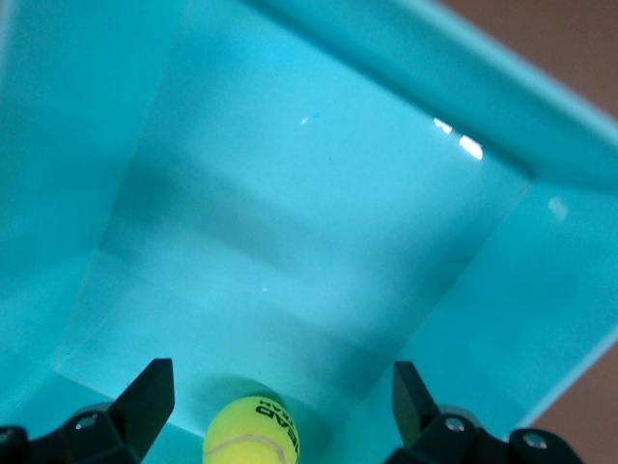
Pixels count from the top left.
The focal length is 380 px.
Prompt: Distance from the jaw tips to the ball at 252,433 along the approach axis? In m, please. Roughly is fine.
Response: approximately 0.06 metres

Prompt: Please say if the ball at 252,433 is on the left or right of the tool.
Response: left

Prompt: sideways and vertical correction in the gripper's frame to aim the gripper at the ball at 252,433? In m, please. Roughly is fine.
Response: left: 0.03 metres and down: 0.07 metres

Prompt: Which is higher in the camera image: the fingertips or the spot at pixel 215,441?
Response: the fingertips

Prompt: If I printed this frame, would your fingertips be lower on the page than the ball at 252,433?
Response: no

